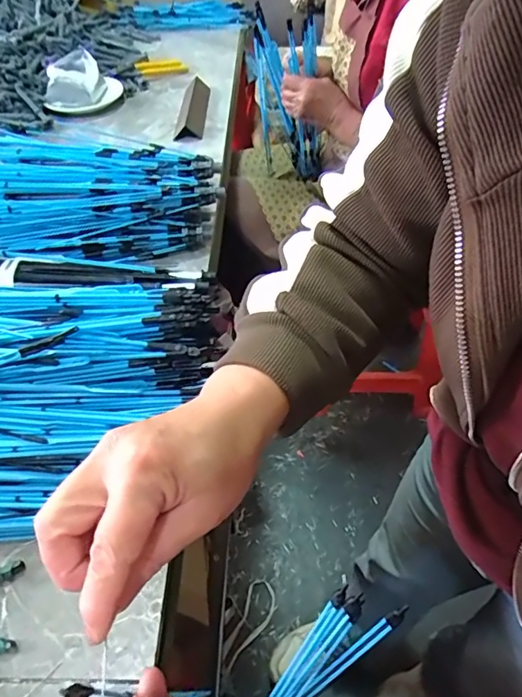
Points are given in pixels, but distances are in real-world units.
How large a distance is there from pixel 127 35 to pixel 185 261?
926 millimetres

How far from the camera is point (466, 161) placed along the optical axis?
0.625ft

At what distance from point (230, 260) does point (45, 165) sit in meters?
0.545

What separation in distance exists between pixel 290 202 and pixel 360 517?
0.791 m

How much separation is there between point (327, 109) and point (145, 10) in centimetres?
76.2

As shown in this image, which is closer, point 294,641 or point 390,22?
point 390,22

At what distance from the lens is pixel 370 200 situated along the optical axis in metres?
0.296

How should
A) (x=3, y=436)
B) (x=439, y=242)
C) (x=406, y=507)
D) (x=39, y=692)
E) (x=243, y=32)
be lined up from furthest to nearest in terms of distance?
1. (x=243, y=32)
2. (x=406, y=507)
3. (x=3, y=436)
4. (x=39, y=692)
5. (x=439, y=242)

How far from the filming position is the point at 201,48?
45.17 inches

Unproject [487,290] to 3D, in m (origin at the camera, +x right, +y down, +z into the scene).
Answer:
(0.094, -0.024, 0.198)

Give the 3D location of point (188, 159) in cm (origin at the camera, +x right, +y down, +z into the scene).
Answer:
(-9.2, -24.1, 61.1)

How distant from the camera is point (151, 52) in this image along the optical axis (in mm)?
1148

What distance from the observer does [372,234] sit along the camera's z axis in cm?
30.8

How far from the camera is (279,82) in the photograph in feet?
2.937

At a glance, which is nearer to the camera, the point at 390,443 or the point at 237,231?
the point at 237,231

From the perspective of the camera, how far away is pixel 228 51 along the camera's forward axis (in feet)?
3.625

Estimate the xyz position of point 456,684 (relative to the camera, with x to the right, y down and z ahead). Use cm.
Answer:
(26.2, 44.9, 64.1)

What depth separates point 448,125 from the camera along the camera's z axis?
0.632 feet

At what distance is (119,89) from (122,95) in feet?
0.052

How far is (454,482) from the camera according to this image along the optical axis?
0.361 m

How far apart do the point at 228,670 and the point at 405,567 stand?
581 mm

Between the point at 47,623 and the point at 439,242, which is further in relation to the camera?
the point at 47,623

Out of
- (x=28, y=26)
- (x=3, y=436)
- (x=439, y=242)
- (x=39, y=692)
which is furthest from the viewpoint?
(x=28, y=26)
